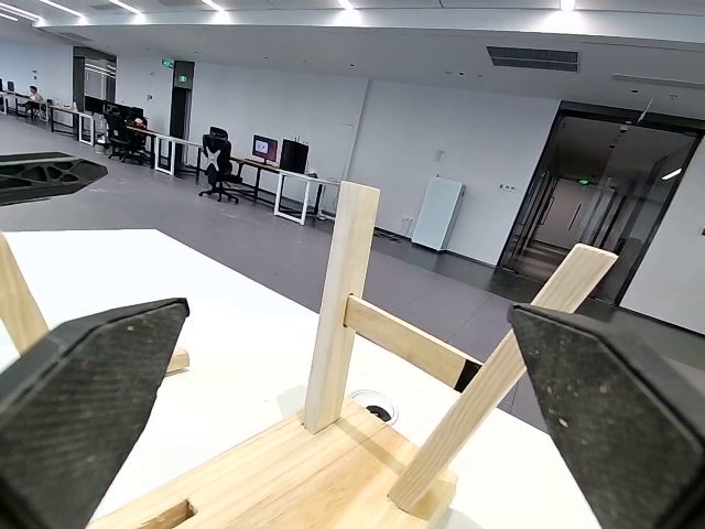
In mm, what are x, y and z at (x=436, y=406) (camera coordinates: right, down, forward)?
(105, 147, 408)

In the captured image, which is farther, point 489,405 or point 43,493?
point 489,405

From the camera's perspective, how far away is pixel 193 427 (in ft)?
0.95

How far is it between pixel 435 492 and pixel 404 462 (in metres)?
0.03

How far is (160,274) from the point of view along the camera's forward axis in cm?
56.9

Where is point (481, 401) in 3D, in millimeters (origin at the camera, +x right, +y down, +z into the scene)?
(82, 73, 211)

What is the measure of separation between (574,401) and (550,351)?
0.040 ft

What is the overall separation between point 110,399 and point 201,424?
267 millimetres

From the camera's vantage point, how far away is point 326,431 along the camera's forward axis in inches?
11.80

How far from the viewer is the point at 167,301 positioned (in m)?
0.09

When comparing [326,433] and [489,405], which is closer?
[489,405]

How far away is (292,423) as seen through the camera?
29.9 centimetres

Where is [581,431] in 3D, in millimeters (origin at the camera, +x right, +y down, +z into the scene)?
(46, 29, 67)

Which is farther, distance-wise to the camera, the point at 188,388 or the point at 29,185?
the point at 188,388

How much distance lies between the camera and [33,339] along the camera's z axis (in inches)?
9.42

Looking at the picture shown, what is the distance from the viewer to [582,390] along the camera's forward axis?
67mm

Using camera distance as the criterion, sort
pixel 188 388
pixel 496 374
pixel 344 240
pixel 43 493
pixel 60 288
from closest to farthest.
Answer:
pixel 43 493 < pixel 496 374 < pixel 344 240 < pixel 188 388 < pixel 60 288

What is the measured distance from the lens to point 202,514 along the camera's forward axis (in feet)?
0.69

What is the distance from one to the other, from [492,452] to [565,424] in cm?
33.1

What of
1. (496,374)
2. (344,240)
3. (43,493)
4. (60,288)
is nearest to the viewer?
(43,493)

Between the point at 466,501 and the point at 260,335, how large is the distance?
0.31 m

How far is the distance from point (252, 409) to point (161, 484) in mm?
100

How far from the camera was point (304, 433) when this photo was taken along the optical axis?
292 millimetres
